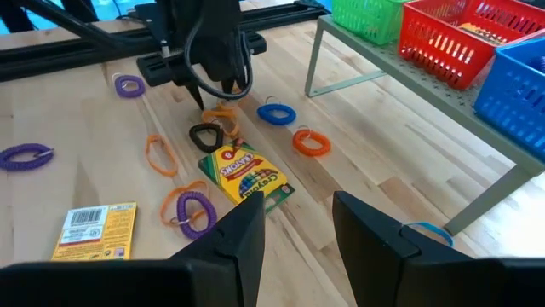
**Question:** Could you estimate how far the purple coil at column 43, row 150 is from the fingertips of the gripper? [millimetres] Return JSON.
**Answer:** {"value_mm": 406}

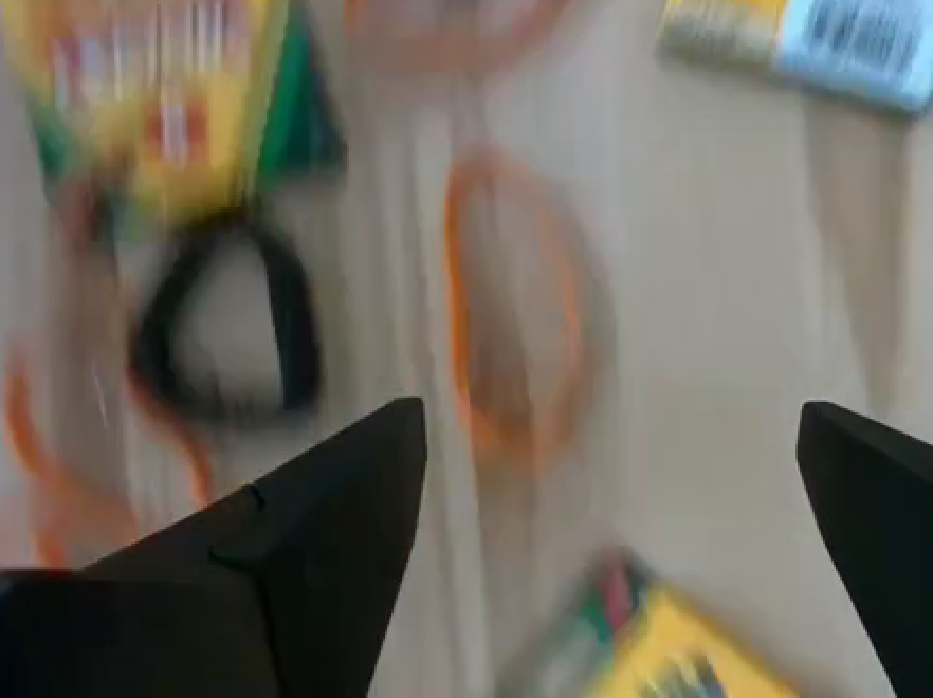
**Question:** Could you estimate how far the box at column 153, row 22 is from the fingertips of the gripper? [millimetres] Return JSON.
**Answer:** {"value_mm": 161}

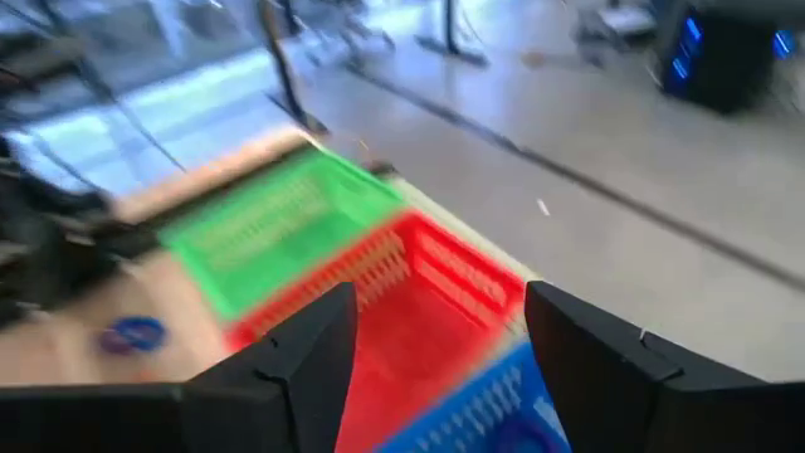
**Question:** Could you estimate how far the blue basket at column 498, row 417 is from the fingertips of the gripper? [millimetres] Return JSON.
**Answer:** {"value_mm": 149}

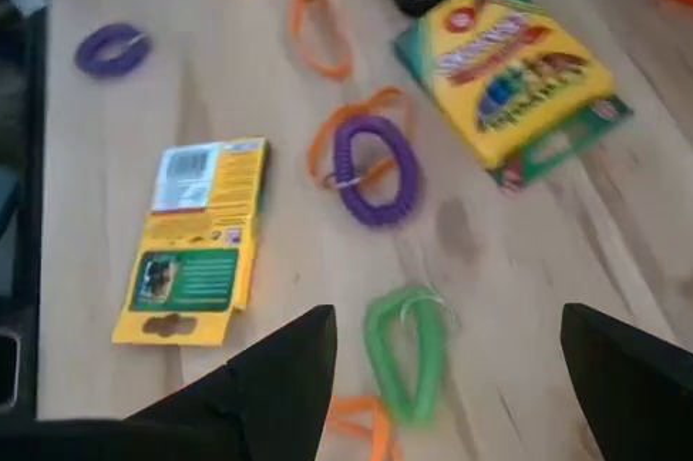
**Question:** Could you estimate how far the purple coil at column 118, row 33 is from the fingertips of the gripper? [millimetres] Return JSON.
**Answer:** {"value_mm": 366}

